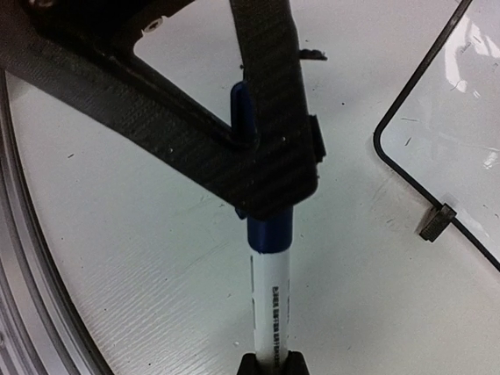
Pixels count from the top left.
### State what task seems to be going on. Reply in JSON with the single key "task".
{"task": "handling a capped marker, possibly putting on or removing its cap"}

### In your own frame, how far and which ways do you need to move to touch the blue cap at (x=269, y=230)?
0.3cm to the left / 4.8cm up / 0.7cm forward

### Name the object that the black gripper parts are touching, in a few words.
a marker pen

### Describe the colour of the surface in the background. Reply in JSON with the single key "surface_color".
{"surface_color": "white"}

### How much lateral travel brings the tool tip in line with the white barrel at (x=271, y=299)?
0.3cm to the left

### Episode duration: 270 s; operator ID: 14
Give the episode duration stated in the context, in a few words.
270 s

